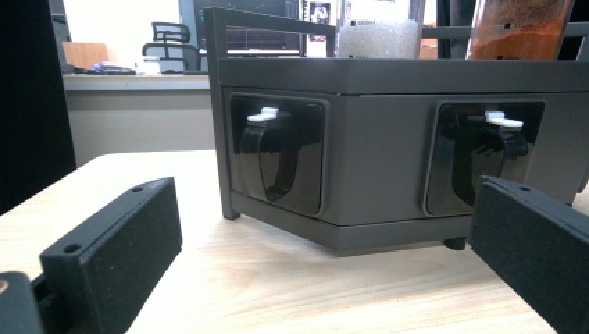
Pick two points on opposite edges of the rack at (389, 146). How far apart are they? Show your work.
Real size ≈ 9.8 cm
Opposite edges: (374, 247), (401, 60)
Size in pixels = √((401 − 374)² + (247 − 60)²) = 189 px
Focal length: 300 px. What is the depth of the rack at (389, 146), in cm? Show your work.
Distance from the camera = focal length × real size ÷ size in pixels = 300 × 9.8 ÷ 189 = 15.6 cm
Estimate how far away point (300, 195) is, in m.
0.17
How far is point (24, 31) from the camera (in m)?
0.92
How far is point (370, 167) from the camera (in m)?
0.15
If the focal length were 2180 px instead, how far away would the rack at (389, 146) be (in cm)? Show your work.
Distance from the camera = focal length × real size ÷ size in pixels = 2180 × 9.8 ÷ 189 = 113.0 cm
